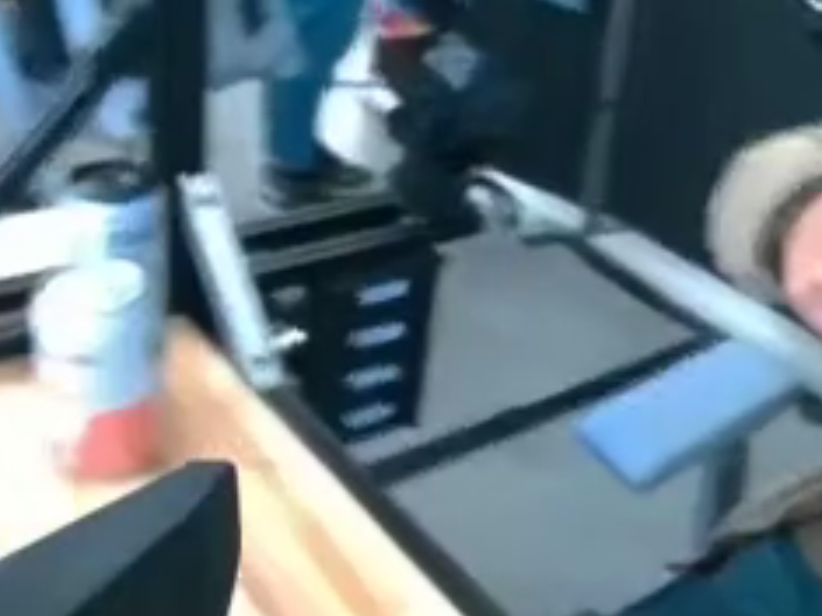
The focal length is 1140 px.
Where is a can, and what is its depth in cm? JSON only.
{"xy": [92, 330], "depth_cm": 61.9}
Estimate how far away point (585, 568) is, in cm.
186.3
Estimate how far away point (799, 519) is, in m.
1.051
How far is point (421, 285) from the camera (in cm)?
96.4
